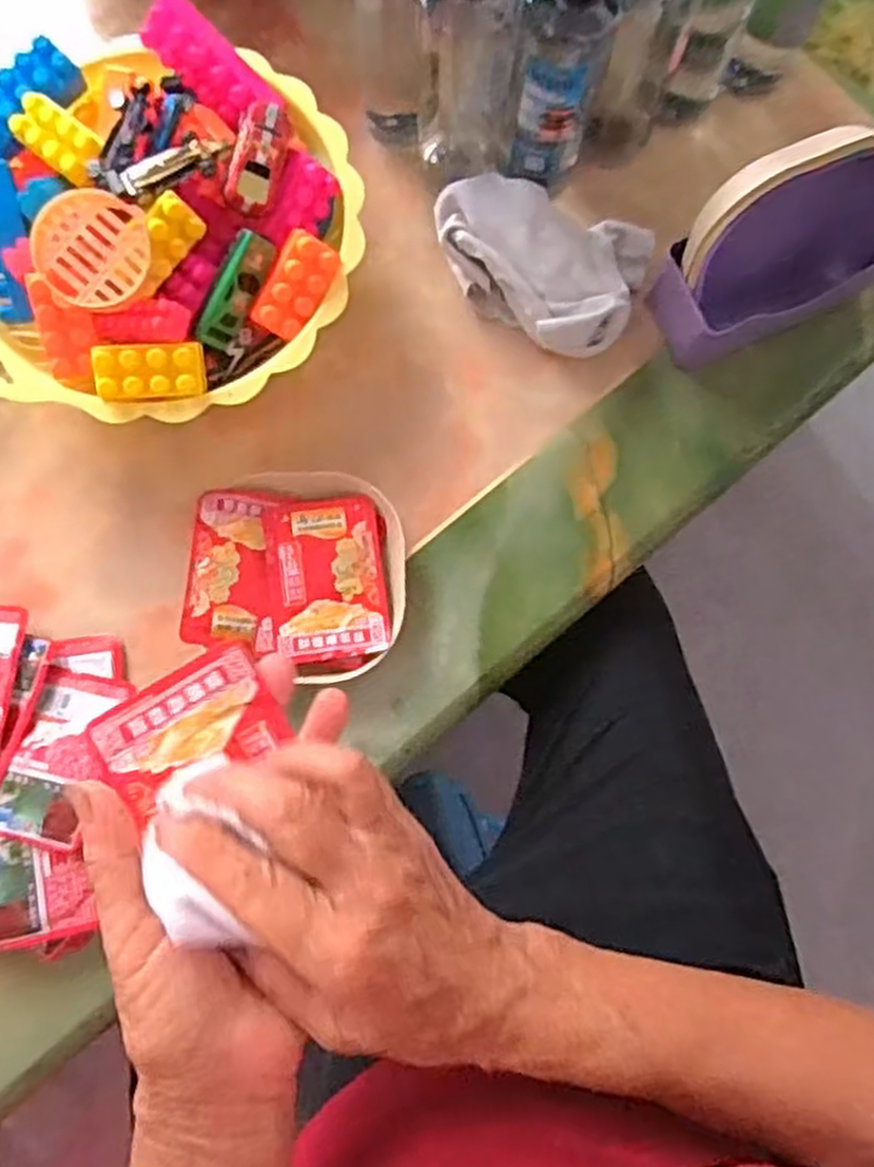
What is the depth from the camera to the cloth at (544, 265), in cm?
55.7
